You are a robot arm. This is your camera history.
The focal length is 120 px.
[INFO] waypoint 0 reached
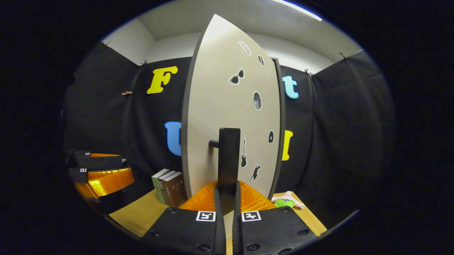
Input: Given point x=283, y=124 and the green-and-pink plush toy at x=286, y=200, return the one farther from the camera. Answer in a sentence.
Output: Of point x=283, y=124 and the green-and-pink plush toy at x=286, y=200, the one with the larger depth is the green-and-pink plush toy at x=286, y=200.
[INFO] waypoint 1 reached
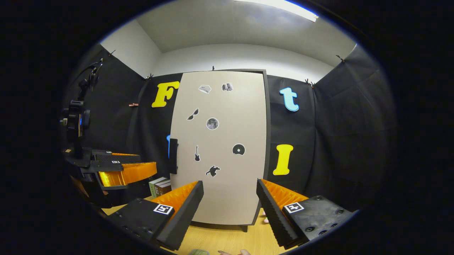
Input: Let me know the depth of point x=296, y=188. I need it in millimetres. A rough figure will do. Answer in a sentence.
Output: The distance between the lens and point x=296, y=188 is 768 mm.
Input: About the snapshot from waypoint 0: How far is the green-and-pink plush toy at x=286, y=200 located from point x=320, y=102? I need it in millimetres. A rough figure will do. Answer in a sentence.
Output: distance from the green-and-pink plush toy at x=286, y=200 to point x=320, y=102 is roughly 974 mm
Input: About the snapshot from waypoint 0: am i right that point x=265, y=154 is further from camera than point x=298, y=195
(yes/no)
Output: no
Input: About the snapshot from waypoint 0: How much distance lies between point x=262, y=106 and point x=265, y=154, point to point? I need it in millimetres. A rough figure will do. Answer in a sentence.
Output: From point x=262, y=106 to point x=265, y=154 it is 143 mm.
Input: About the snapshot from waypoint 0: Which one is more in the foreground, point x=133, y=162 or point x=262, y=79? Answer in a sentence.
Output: Of point x=133, y=162 and point x=262, y=79, the shallower in depth is point x=262, y=79.
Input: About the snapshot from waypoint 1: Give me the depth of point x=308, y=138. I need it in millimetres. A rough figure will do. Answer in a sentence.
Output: The distance from the camera to point x=308, y=138 is 819 mm.
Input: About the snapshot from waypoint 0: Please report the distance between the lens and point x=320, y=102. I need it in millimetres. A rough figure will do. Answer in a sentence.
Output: Point x=320, y=102 lies at roughly 771 mm from the camera.
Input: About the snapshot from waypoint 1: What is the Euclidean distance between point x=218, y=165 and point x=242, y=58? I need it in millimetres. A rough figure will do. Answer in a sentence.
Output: The direct distance between point x=218, y=165 and point x=242, y=58 works out to 1263 mm.
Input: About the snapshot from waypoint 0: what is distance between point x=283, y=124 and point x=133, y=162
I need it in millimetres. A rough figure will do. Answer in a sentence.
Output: Point x=133, y=162 lies at a distance from point x=283, y=124 of about 1075 mm.
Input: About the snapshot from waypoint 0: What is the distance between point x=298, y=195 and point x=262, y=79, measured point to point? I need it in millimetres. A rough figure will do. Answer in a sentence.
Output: The distance from point x=298, y=195 to point x=262, y=79 is 1279 mm.
